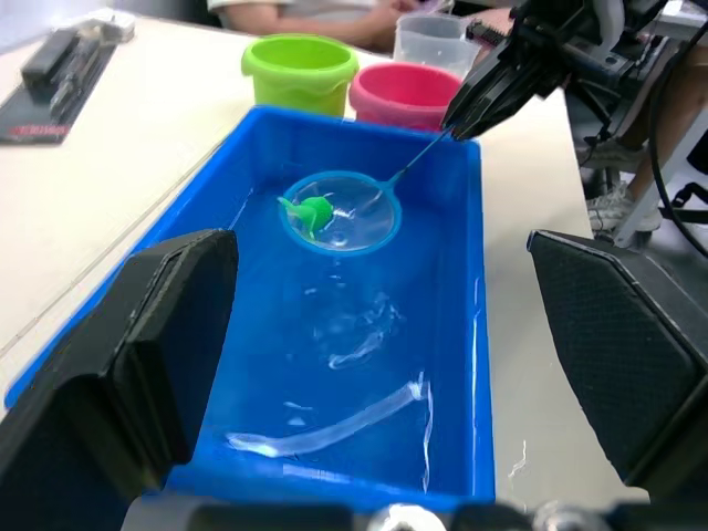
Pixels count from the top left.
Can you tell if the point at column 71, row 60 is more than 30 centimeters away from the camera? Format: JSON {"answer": true}
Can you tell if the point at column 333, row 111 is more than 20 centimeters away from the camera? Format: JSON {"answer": true}
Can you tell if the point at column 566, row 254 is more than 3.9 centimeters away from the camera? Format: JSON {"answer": true}
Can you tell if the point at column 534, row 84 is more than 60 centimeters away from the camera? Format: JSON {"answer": false}
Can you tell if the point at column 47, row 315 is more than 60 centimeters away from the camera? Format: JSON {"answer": false}
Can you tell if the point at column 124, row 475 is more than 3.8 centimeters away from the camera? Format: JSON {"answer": true}
